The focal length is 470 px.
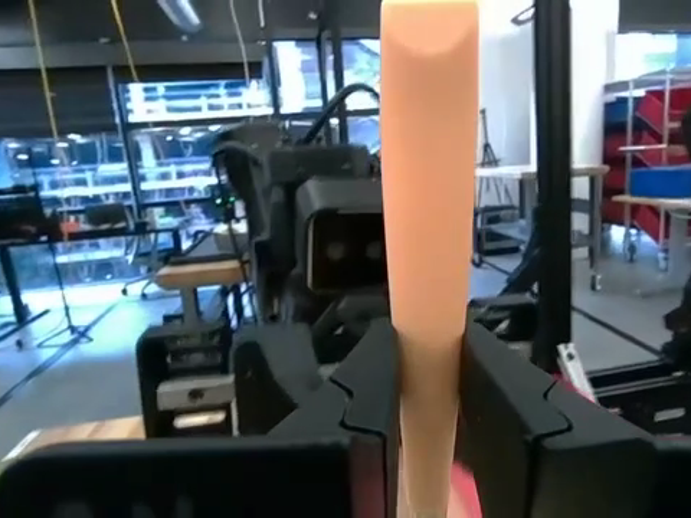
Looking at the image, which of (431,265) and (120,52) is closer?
(431,265)

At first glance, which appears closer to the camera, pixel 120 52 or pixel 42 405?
pixel 42 405

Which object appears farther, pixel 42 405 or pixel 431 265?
pixel 42 405

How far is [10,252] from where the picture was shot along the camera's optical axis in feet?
13.391

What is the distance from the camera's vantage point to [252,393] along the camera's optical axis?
0.183 metres

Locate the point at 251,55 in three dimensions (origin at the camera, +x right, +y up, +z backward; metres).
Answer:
(-0.822, 1.803, -4.218)

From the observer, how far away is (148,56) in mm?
4118

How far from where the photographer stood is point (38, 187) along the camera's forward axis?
3.615 m

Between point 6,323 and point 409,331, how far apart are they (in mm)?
4814

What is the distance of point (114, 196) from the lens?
13.901 ft

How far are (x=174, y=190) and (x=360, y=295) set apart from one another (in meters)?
4.394

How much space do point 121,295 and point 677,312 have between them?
4561 mm

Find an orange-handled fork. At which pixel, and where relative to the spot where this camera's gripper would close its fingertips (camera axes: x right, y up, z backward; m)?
[428,171], offset (-0.006, 0.035, 0.030)

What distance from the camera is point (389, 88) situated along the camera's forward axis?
0.245 feet

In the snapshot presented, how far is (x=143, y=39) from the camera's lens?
13.414 ft

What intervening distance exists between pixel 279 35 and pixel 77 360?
308.7cm

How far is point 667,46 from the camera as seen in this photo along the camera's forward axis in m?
4.388

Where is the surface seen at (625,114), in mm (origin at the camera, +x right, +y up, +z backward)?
(2451, 1268, -3867)
